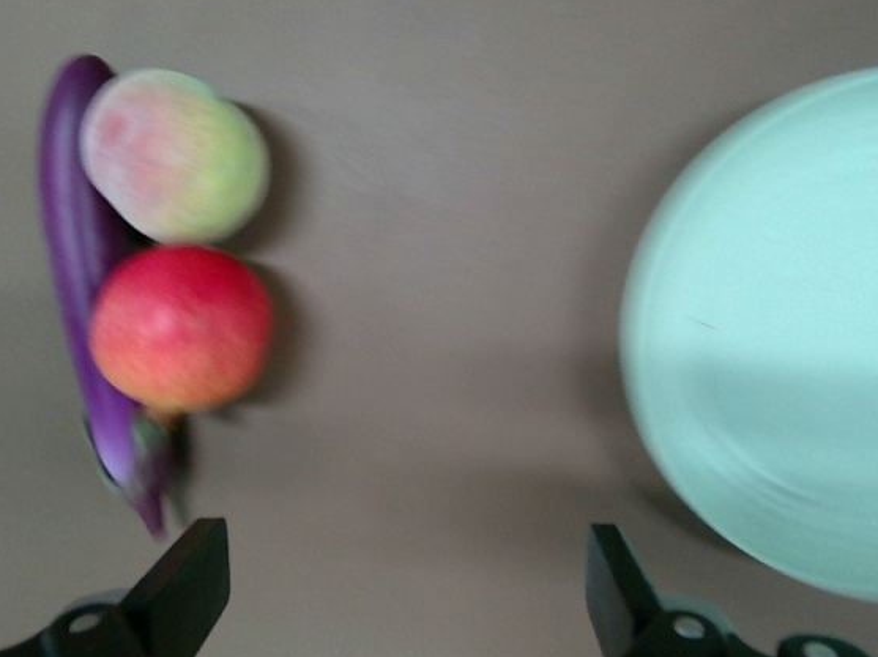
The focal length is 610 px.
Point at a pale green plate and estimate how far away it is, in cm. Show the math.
Position in the image: (787, 317)
Endpoints: (787, 96), (787, 572)
Apparent size = 572 - 96 = 476 px
Actual size: about 21.0 cm
Depth = focal length * actual size / apparent size = 610 * 21.0 / 476 = 26.9 cm
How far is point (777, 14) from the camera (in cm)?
27.5
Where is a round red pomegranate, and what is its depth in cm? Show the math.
Position in the image: (185, 317)
Endpoints: (181, 246), (181, 412)
Apparent size = 412 - 246 = 166 px
Actual size: about 7.4 cm
Depth = focal length * actual size / apparent size = 610 * 7.4 / 166 = 27.2 cm
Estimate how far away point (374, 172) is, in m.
0.311
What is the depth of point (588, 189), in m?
0.294
